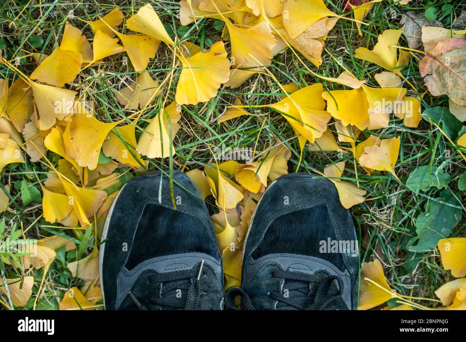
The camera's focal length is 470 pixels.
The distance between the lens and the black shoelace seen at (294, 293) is 44.0 cm.
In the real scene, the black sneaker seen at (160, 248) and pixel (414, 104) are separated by 27.3 cm, point to point.
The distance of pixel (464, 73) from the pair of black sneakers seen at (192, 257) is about 29.5 cm.
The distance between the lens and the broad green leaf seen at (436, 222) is 43.5 cm.
